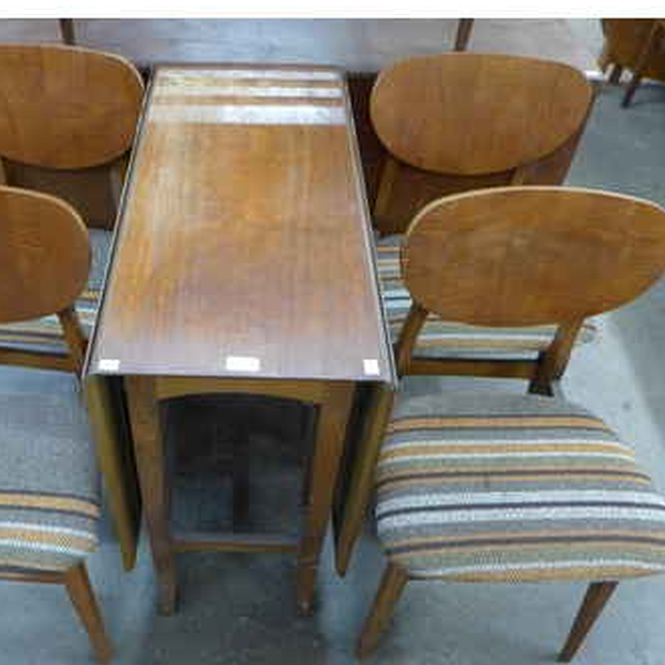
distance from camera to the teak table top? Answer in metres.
1.47
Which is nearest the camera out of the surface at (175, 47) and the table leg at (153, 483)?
table leg at (153, 483)
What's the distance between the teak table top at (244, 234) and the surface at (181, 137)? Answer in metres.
0.30
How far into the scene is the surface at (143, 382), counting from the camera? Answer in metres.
1.31
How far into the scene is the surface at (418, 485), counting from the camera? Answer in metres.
1.48
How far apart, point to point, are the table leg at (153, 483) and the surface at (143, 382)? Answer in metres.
0.24
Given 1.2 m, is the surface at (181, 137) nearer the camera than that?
no
